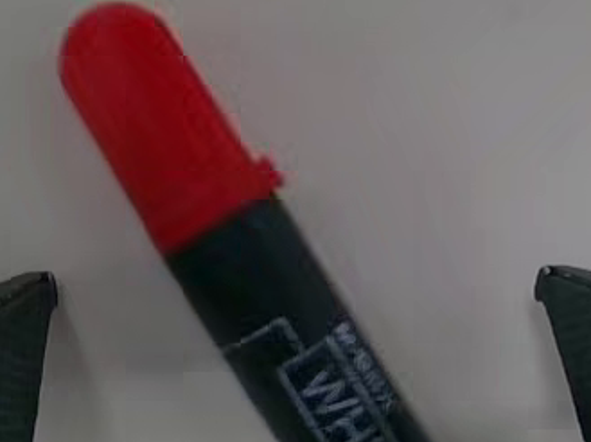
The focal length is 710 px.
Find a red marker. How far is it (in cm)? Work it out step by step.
Location: (250, 275)
Edges: (250, 397), (360, 332)
Apparent span = √((360 - 250)² + (397 - 332)²) = 128 px
Actual span ≈ 1.7 cm
Distance = focal length · actual span / apparent span = 710 · 1.7 / 128 = 9.4 cm
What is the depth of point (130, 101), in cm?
9.4
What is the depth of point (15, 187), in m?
0.10
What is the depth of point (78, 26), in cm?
9.5
